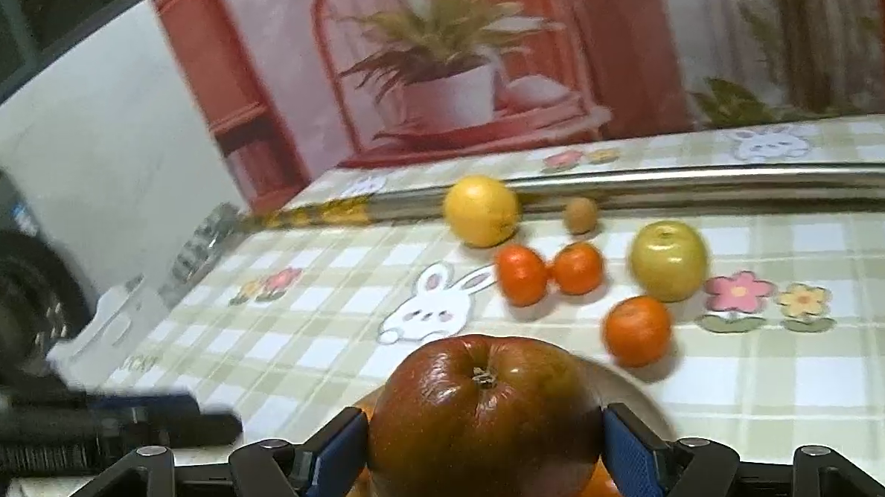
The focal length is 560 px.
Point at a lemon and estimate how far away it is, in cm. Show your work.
Pixel: (478, 207)
Endpoints: (457, 235), (506, 186)
Size in pixels = √((506 - 457)² + (235 - 186)²) = 69 px
Physical size ≈ 5.3 cm
Depth = focal length × physical size / size in pixels = 560 × 5.3 / 69 = 43.0 cm
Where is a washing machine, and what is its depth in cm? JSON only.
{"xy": [11, 291], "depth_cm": 111.9}
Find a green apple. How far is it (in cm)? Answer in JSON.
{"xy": [668, 254], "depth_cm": 28.8}
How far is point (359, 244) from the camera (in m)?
0.524
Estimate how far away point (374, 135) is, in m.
0.869
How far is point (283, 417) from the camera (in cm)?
34.2
